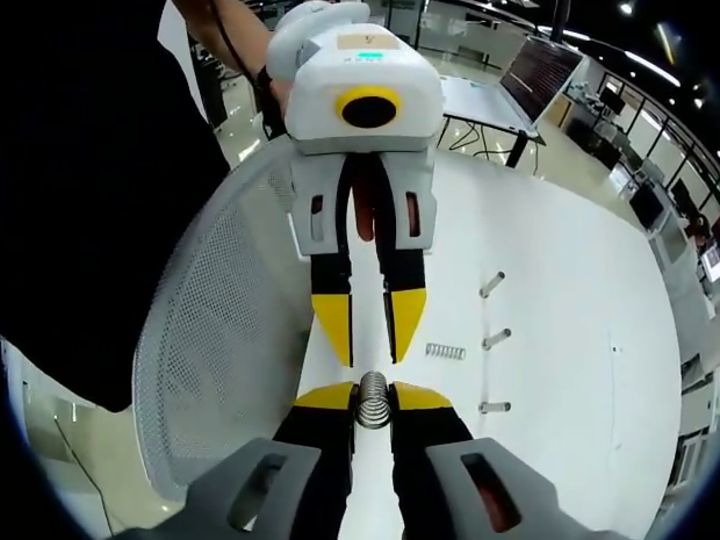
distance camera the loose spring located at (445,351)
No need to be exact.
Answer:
approx. 30 centimetres
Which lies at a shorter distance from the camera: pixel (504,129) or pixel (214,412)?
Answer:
pixel (214,412)
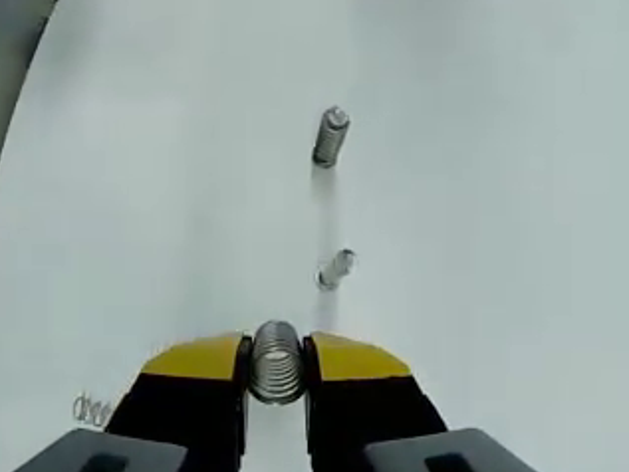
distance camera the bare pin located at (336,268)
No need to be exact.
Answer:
approx. 20 centimetres
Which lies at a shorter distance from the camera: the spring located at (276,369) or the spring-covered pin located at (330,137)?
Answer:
the spring
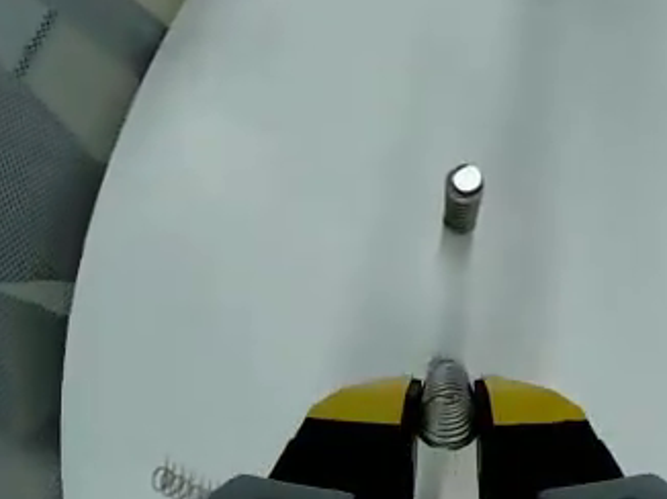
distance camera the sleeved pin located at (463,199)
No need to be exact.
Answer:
approx. 16 centimetres
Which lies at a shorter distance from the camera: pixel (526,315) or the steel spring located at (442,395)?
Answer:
the steel spring located at (442,395)
